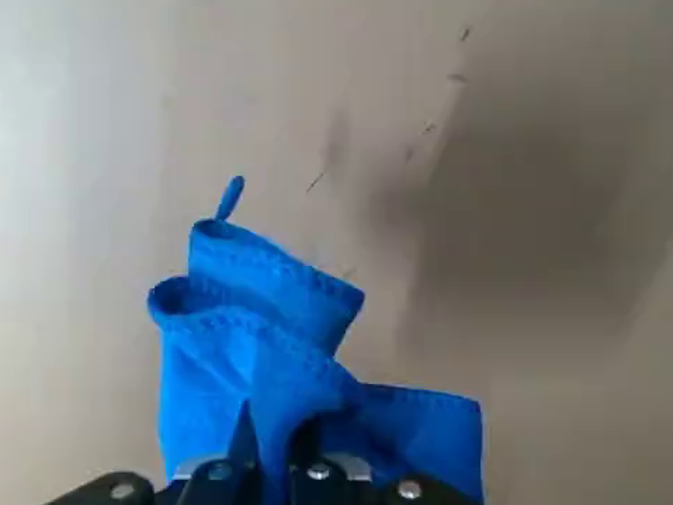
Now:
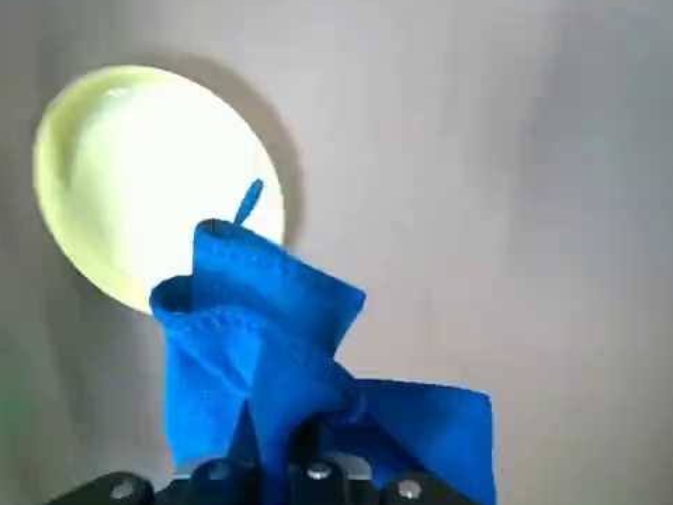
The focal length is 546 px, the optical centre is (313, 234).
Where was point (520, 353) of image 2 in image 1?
out of view
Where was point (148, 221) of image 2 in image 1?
out of view
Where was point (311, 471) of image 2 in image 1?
on the gripper
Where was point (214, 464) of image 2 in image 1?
on the gripper
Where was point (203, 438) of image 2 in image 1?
moved
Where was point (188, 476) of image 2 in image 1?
on the gripper
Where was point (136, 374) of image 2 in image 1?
out of view
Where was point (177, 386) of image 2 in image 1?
moved
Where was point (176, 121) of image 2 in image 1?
out of view
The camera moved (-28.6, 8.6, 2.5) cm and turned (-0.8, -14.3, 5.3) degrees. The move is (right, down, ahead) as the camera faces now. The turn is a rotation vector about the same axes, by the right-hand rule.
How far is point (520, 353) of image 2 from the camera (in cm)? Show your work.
Same point in image 1: out of view, so can't triangulate
Estimated depth ≈ 38.7 cm
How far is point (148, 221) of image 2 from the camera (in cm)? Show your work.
Same point in image 1: out of view, so can't triangulate
Estimated depth ≈ 40.0 cm
